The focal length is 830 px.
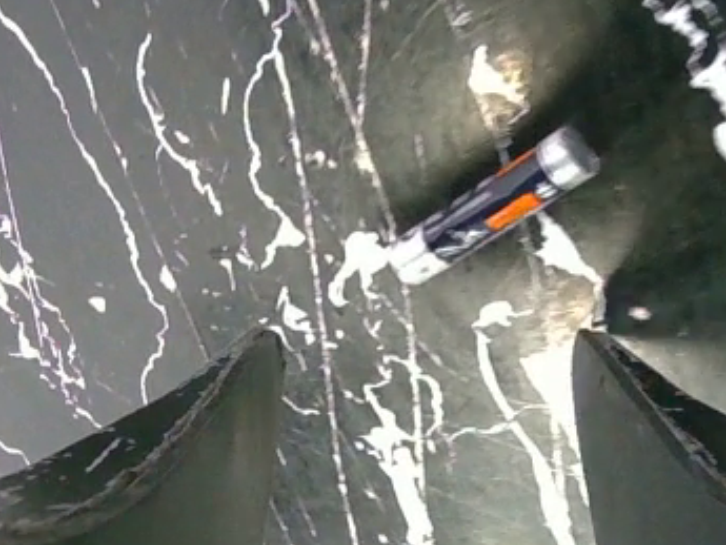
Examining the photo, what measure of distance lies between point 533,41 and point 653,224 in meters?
0.038

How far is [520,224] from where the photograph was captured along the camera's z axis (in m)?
0.152

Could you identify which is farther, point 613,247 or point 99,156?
point 99,156

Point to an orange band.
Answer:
(525, 207)

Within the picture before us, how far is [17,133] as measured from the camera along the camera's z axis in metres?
0.205

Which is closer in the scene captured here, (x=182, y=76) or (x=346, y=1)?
(x=346, y=1)

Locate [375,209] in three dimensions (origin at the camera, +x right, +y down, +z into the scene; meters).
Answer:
(0.003, -0.013, 0.166)

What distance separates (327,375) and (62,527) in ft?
0.402

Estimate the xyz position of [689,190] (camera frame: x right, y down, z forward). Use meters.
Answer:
(0.055, -0.014, 0.135)

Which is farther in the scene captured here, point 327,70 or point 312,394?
point 312,394

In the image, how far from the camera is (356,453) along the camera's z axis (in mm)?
197

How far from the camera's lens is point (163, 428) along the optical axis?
10.1 centimetres

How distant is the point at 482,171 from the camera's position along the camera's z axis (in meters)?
0.151

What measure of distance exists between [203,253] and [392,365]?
0.167ft

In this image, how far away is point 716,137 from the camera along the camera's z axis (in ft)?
0.423

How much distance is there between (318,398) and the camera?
19.6 centimetres

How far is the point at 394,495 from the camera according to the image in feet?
0.648

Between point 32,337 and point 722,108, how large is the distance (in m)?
0.190
